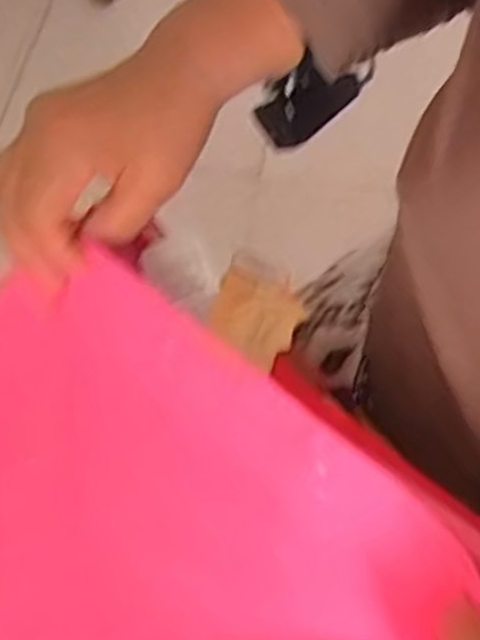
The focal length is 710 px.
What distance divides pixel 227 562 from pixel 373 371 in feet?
0.58

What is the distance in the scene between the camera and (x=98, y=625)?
1.035 ft

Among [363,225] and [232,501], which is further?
[363,225]

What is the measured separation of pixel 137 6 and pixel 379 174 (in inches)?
24.18

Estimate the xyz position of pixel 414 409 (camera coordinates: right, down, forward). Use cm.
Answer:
(9.9, 4.9, 39.2)

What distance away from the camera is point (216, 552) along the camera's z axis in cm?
31.2

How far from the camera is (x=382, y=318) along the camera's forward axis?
1.391 feet

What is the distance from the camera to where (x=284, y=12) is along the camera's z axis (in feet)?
1.22

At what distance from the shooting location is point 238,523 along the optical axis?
31.2cm

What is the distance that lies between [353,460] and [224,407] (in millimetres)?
65

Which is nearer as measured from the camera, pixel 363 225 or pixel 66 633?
pixel 66 633

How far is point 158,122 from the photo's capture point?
1.131 feet

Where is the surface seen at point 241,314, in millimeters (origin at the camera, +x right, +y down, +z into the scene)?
(3, -4, 366)

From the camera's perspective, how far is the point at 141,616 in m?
0.31

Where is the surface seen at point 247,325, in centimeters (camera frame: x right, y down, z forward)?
(0.5, 0.2, 36.0)

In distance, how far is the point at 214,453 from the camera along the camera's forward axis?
1.056ft

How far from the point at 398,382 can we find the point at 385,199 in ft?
2.01

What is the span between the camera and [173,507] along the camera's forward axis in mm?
322

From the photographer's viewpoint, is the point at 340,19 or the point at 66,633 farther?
the point at 340,19

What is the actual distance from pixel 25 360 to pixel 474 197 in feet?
0.75

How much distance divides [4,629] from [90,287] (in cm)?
15.2

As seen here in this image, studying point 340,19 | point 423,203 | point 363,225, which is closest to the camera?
point 423,203

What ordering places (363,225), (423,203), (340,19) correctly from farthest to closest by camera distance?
(363,225)
(340,19)
(423,203)
